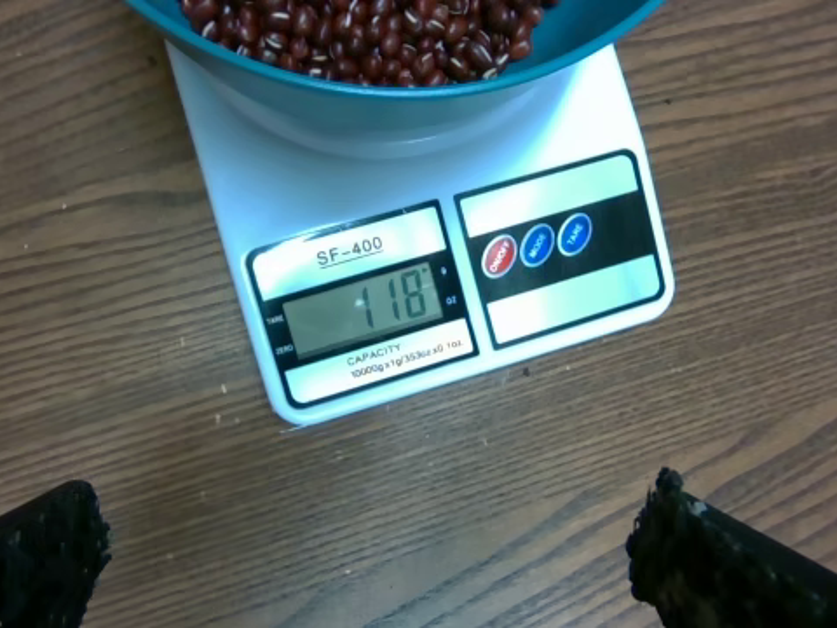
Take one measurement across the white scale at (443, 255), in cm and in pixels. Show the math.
True span ~ 15.1 cm
Opposite edges: (223, 242), (636, 125)
Span in the image = sqrt((636 - 223)**2 + (242 - 125)**2) = 429 px
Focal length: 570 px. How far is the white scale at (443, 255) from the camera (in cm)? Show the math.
Distance from the camera = focal length * true span / span in the image = 570 * 15.1 / 429 = 20.1 cm
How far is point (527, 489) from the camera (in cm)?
21.4
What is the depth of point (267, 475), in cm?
20.6
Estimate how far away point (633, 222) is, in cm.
20.3
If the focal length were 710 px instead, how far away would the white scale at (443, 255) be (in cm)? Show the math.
Distance from the camera = focal length * true span / span in the image = 710 * 15.1 / 429 = 25.0 cm
